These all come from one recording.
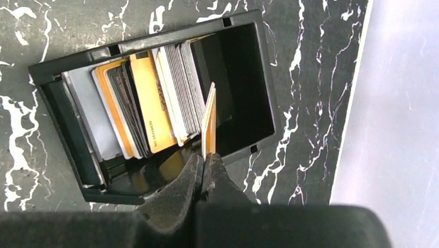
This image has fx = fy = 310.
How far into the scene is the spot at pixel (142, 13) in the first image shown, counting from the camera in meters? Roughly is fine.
0.28
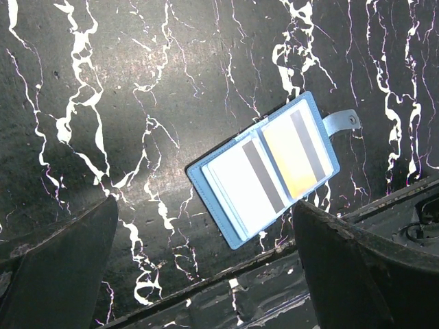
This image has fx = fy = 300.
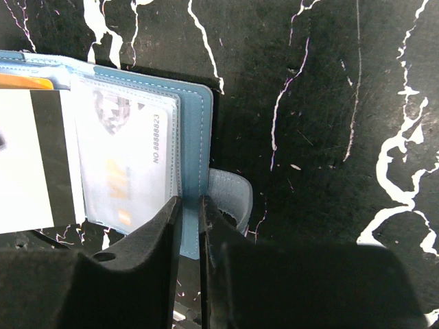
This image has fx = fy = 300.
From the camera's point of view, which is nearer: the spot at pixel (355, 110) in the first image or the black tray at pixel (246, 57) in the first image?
black tray at pixel (246, 57) in the first image
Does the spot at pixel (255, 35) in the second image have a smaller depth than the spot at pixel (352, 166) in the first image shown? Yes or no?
Yes
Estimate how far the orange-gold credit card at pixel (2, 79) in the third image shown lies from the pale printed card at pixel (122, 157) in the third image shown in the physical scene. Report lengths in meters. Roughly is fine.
0.07
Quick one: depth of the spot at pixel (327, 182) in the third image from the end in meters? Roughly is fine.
0.45
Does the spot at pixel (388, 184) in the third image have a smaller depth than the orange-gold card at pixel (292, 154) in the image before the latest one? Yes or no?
Yes
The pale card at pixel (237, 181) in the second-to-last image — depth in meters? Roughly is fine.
0.29
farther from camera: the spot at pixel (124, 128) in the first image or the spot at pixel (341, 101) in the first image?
spot at pixel (341, 101) in the first image
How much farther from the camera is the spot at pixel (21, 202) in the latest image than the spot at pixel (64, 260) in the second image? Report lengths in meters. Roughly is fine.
0.06
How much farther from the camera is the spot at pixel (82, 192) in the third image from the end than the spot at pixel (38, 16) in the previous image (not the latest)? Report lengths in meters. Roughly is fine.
0.05
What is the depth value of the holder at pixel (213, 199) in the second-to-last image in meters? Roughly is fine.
0.29
